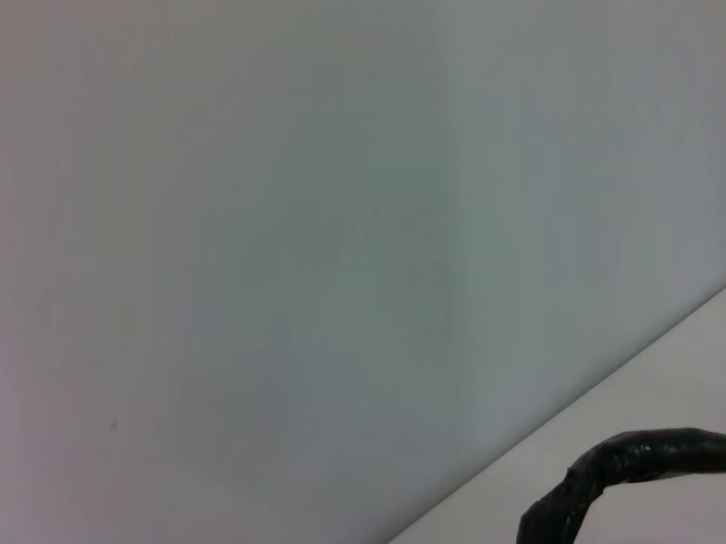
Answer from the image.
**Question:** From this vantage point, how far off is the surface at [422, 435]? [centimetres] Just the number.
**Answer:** 48

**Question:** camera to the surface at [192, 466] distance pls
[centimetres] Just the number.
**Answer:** 36

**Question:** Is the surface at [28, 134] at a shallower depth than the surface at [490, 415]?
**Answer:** Yes.

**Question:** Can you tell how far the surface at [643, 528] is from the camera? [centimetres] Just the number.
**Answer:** 44

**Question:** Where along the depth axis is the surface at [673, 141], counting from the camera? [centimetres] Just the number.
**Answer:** 62

